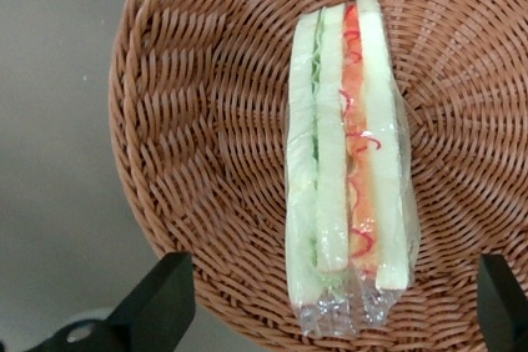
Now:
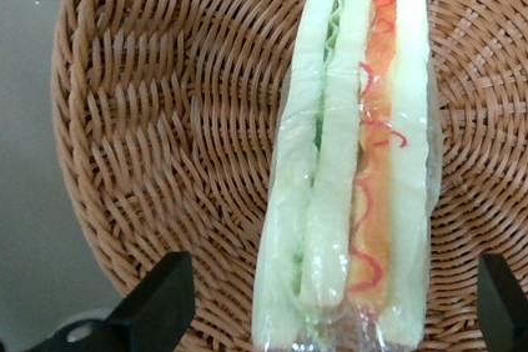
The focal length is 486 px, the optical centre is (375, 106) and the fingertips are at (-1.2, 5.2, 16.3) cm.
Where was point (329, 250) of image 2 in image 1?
[332, 230]
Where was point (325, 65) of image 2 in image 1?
[313, 96]
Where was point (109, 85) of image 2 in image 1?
[154, 135]
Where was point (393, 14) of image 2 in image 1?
[360, 46]
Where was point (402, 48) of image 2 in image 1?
[369, 73]
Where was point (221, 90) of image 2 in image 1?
[240, 123]
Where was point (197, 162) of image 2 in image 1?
[231, 183]
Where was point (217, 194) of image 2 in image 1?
[251, 205]
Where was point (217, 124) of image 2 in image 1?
[242, 150]
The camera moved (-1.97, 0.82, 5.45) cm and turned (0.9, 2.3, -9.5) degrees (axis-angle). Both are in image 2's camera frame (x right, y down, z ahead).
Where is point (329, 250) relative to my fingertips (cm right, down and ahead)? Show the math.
Same point in image 1: (332, 230)
Lens distortion: small
Corrected for the turn = (332, 230) rotated by (-0.9, -2.3, 9.5) degrees = (291, 228)
Shift in x = 291 - 329 = -38 px
Pixels from centre = 291 - 375 = -84 px
Depth = (focal length × move right - pixels from centre × move ahead) / shift = (486 × (-1.97) - (-84) × 5.45) / (-38) = (-957.42 - (-457.8)) / (-38) = -499.62 / (-38) = 13.1 cm
Right of the camera = (x - centre x) × depth / focal length = (329 - 375) × 13.1 / 486 = -1.2 cm
Down from the camera = (y - centre y) × depth / focal length = (250 - 106) × 13.1 / 486 = 3.9 cm
Offset = (right, down, depth) - fingertips = (-1.2, 3.9, 13.1) - (-1.2, 5.2, 16.3) = (0.0, -1.3, -3.2) cm
Between the fingers? no
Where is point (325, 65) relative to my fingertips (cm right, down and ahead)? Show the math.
Same point in image 1: (313, 96)
Lens distortion: small
Corrected for the turn = (313, 96) rotated by (-0.9, -2.3, 9.5) degrees = (295, 92)
Shift in x = 295 - 325 = -30 px
Pixels from centre = 295 - 375 = -80 px
Depth = (focal length × move right - pixels from centre × move ahead) / shift = (486 × (-1.97) - (-80) × 5.45) / (-30) = (-957.42 - (-436)) / (-30) = -521.42 / (-30) = 17.4 cm
Right of the camera = (x - centre x) × depth / focal length = (325 - 375) × 17.4 / 486 = -1.8 cm
Down from the camera = (y - centre y) × depth / focal length = (65 - 106) × 17.4 / 486 = -1.5 cm
Offset = (right, down, depth) - fingertips = (-1.8, -1.5, 17.4) - (-1.2, 5.2, 16.3) = (-0.6, -6.7, 1.1) cm
Between the fingers? no
